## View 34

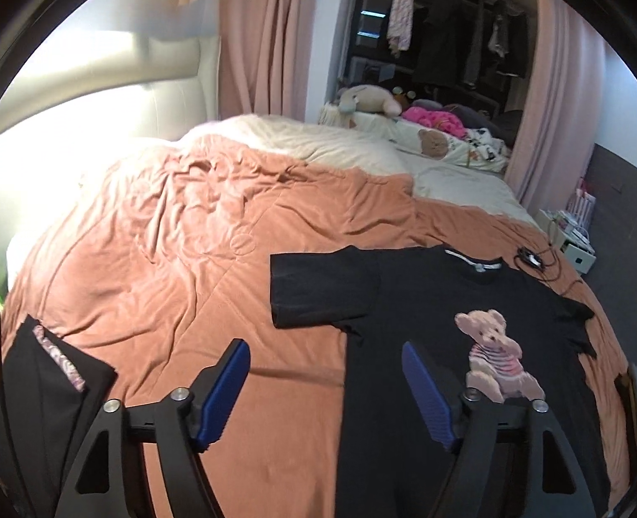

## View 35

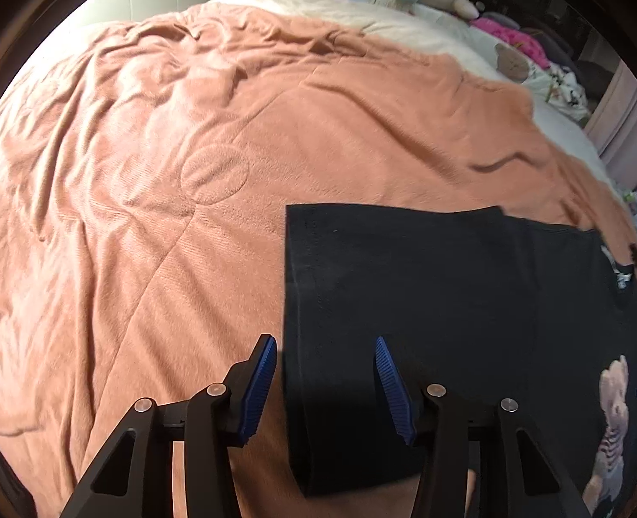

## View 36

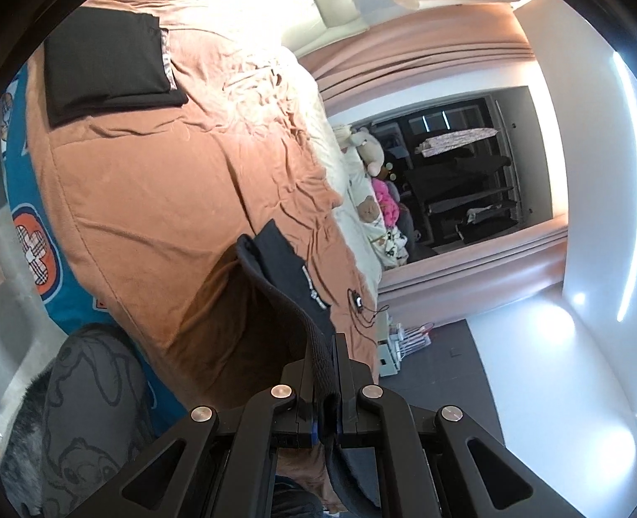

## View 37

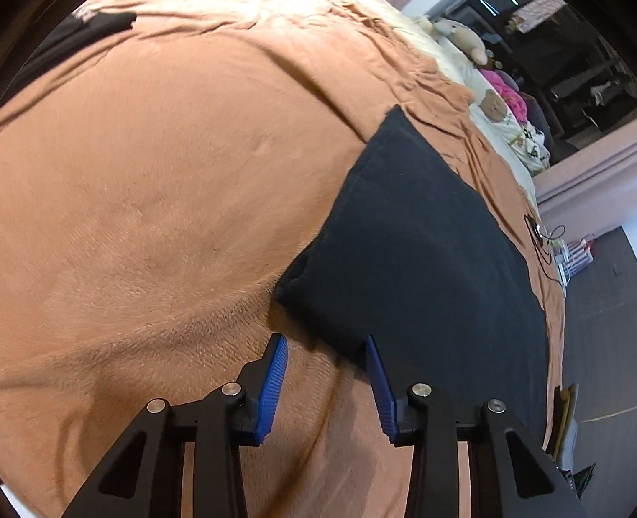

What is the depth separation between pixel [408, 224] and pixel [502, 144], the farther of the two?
Something like 29.1 in.
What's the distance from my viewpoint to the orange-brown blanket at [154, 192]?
Depth: 4.4 in.
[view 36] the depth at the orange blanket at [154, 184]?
Roughly 13.2 in.
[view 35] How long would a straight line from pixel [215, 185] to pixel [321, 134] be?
That's roughly 3.9 in.
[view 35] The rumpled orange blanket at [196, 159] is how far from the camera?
That's 7.2 in.
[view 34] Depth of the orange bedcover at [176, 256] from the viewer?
18.9 in from the camera.
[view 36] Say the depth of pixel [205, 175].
Around 18.5 in.
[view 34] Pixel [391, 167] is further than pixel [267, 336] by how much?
19.9 in, approximately.
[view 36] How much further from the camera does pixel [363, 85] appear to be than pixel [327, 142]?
About 8.0 in further away.
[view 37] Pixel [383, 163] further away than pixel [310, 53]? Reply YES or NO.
NO
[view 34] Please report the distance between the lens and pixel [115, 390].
Around 9.6 in.
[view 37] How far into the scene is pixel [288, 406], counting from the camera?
Around 4.1 in.
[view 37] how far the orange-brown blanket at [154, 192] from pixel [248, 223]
It comes to 2.2 in.
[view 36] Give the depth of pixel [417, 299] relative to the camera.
Around 82.5 in.
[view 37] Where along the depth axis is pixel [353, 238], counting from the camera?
Depth: 6.2 in.
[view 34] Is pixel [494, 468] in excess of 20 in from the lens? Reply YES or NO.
NO
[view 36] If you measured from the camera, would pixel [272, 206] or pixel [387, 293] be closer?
The closer one is pixel [272, 206].
